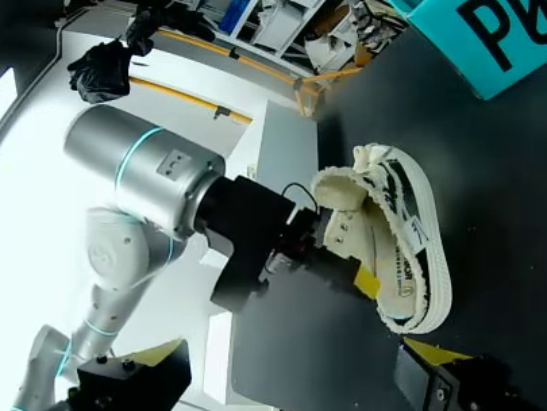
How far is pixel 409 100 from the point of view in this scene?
1.315 feet

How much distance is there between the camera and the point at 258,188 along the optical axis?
26.1 centimetres

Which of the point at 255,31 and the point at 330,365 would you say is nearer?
the point at 330,365

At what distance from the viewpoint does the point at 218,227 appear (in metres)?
0.243

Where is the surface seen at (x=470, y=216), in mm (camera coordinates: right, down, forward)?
(211, 5, 253)

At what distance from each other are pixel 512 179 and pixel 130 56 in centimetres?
172.1

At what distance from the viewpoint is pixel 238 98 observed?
84.84 inches

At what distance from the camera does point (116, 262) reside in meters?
0.266

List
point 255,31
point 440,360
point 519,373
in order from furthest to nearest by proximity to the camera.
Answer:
point 255,31 > point 519,373 > point 440,360

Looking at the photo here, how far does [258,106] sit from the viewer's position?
221.7 cm

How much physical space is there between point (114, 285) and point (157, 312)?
4.369ft

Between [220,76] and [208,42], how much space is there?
0.327 m

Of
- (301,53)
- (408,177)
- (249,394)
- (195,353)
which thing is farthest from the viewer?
(301,53)

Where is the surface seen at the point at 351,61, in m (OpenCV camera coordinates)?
(0.663, -1.314, 2.255)

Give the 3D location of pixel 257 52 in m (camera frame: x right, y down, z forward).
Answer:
(-0.162, -1.348, 2.232)

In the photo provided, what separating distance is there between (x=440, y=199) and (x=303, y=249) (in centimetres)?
18.4

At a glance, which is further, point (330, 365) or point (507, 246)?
point (330, 365)

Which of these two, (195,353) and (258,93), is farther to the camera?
(258,93)

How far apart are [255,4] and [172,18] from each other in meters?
0.678

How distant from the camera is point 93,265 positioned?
0.859 ft

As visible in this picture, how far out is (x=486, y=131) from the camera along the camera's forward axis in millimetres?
257

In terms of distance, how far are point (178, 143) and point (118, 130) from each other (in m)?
0.069

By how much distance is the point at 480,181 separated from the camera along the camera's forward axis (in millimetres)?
253
